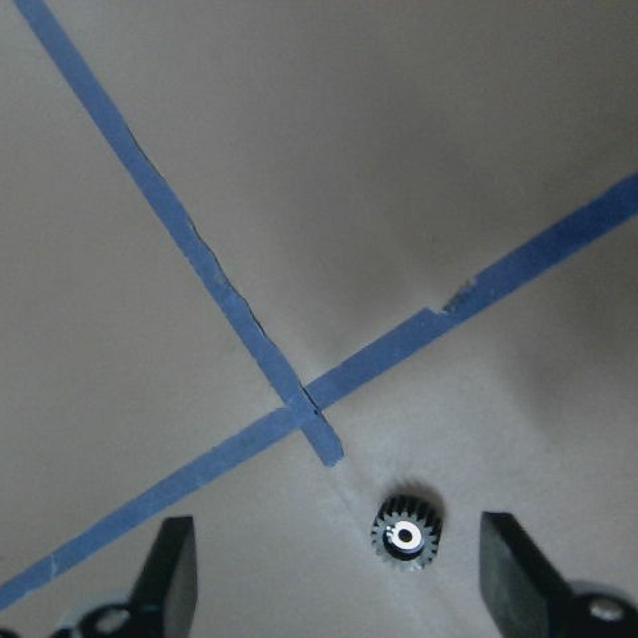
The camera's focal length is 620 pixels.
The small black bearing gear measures 0.8 inches across.
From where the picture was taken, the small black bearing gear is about 8.0 inches away.
